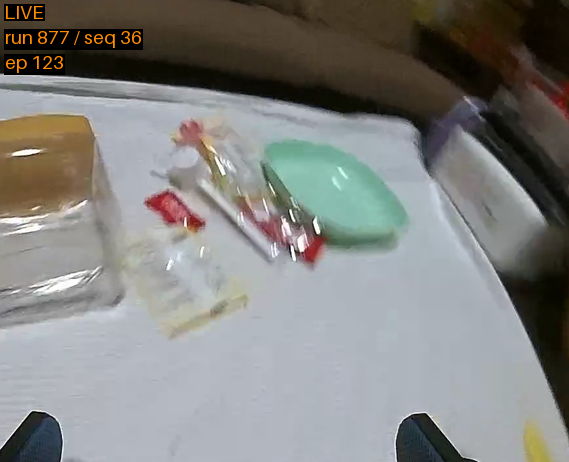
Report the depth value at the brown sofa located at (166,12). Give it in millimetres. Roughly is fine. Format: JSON {"result_mm": 855}
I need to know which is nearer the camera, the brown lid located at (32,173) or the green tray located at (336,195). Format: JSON {"result": "brown lid"}
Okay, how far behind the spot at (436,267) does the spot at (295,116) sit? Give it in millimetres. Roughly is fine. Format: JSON {"result_mm": 111}
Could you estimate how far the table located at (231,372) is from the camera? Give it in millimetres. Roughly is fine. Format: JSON {"result_mm": 211}
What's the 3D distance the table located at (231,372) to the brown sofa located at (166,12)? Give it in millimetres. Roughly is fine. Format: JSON {"result_mm": 925}
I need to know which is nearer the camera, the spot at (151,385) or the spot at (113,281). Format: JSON {"result": "spot at (151,385)"}
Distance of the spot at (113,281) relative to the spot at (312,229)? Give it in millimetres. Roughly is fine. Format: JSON {"result_mm": 162}
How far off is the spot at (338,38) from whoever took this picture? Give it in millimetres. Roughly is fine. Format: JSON {"result_mm": 1213}
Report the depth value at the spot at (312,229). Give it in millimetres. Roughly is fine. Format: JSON {"result_mm": 326}
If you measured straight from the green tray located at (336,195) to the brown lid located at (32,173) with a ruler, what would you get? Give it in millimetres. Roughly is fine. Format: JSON {"result_mm": 263}
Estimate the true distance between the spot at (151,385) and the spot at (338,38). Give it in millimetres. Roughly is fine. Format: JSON {"result_mm": 1275}
